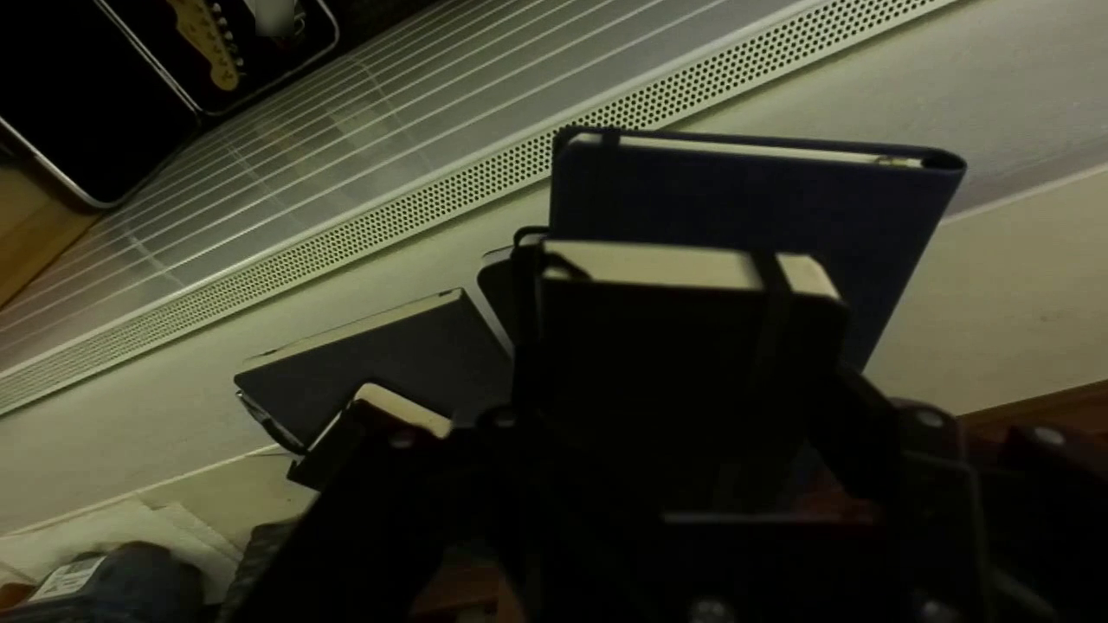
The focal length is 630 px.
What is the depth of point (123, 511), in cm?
45.2
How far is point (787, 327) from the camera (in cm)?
15.0
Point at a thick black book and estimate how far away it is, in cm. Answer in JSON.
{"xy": [840, 202], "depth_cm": 22.4}
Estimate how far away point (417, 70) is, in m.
0.778
